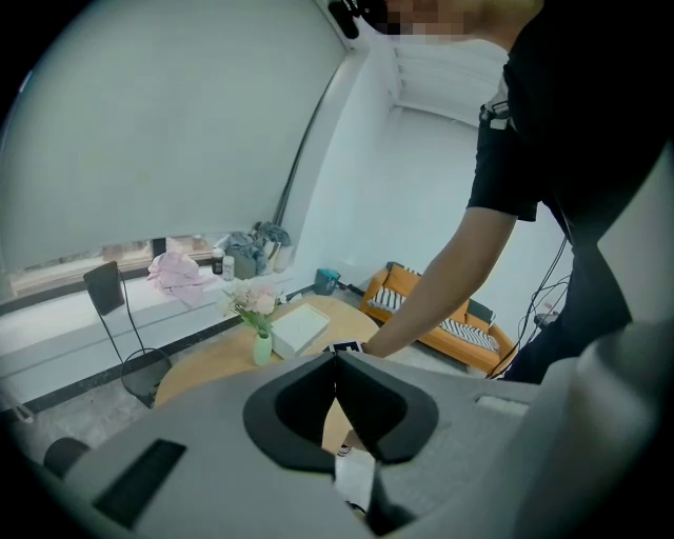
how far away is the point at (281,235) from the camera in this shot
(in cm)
118.5 centimetres.

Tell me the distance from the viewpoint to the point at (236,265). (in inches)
35.2 inches.

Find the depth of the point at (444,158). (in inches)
59.0 inches.

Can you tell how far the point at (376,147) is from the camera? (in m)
1.708 metres.

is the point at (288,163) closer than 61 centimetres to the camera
No.

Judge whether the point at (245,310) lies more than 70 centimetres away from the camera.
No.

